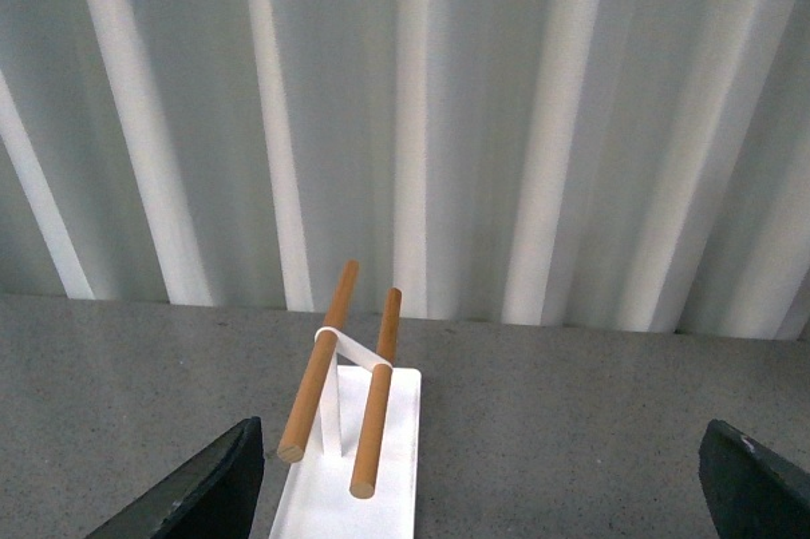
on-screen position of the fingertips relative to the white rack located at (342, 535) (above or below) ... Above
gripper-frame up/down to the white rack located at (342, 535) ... Down: 27.5 cm
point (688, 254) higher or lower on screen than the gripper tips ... Higher
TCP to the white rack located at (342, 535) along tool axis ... 19.9 cm
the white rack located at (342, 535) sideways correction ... Left: 7.5 cm
